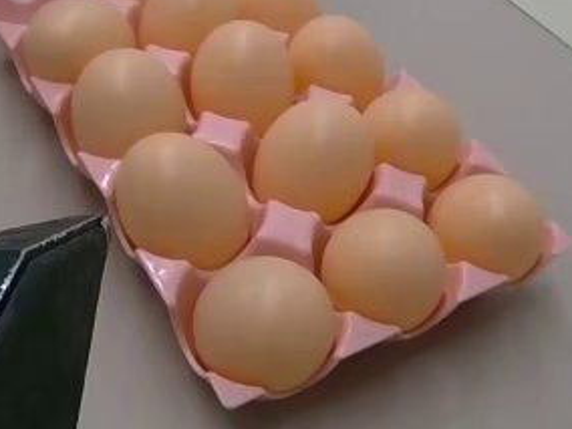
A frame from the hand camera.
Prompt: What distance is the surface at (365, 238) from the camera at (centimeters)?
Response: About 24.3 cm

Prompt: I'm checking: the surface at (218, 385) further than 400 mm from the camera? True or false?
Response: False

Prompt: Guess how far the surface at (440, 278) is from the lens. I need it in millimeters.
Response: About 244 mm

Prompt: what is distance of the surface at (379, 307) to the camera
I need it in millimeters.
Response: About 237 mm

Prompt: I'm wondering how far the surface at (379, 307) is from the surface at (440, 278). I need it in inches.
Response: About 0.9 in

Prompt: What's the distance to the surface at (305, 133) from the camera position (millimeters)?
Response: About 266 mm

